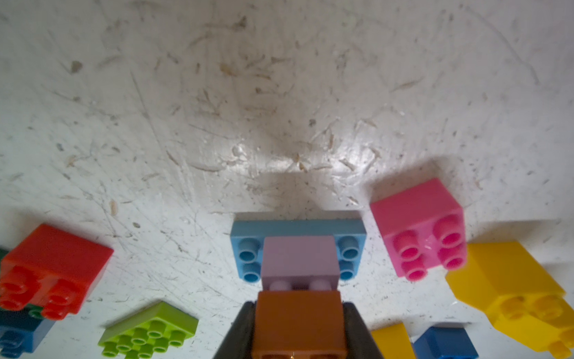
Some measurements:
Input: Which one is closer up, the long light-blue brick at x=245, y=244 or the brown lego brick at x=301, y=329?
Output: The brown lego brick.
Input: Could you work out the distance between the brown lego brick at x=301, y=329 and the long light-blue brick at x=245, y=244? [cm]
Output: 4.4 cm.
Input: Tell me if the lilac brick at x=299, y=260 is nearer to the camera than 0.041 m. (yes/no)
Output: No.
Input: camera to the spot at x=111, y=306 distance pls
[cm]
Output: 15.4 cm.
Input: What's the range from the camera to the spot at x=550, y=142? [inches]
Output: 3.4 in.
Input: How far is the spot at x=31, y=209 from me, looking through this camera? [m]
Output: 0.108 m.
